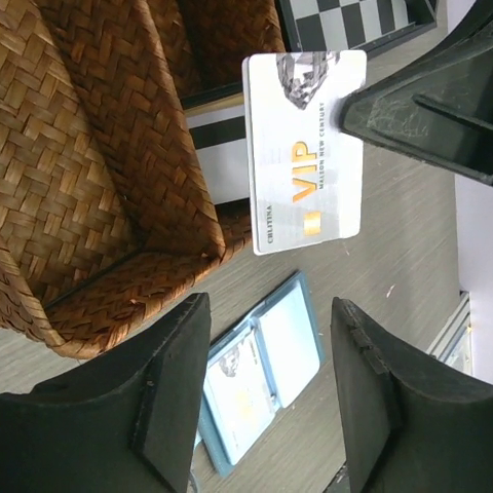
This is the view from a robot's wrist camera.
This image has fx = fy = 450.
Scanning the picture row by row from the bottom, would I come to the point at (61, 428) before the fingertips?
yes
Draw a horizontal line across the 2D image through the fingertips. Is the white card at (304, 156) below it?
no
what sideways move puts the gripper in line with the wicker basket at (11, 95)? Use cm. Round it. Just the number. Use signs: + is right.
-13
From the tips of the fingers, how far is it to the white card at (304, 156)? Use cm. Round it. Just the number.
8
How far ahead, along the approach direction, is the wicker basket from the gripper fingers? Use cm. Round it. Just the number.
12
